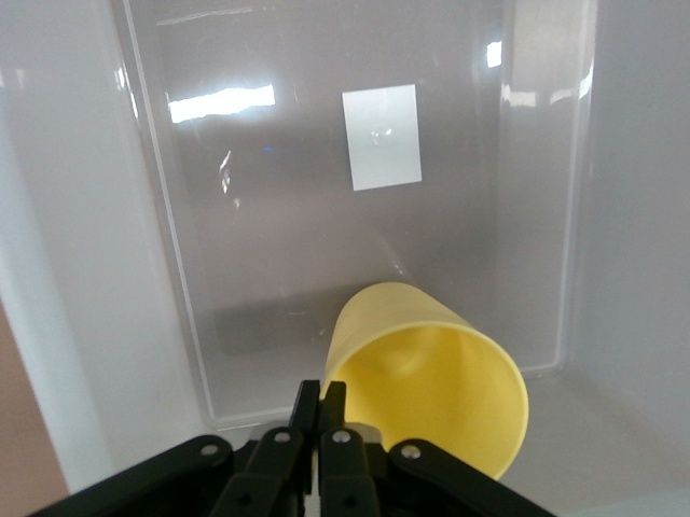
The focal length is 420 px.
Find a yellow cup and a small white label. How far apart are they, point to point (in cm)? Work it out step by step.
Yellow cup: at (425, 376), depth ≈ 21.8 cm
Small white label: at (382, 113), depth ≈ 19.8 cm
Gap in the image plane ≈ 13.3 cm
Depth gap = 21.8 − 19.8 = 2.0 cm
Straight-line distance = √(gap in the image plane² + depth gap²) = √(13.3² + 2.0²) = 13.4 cm
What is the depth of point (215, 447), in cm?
11.0
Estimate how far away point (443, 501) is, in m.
0.095
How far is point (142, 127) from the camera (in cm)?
18.1
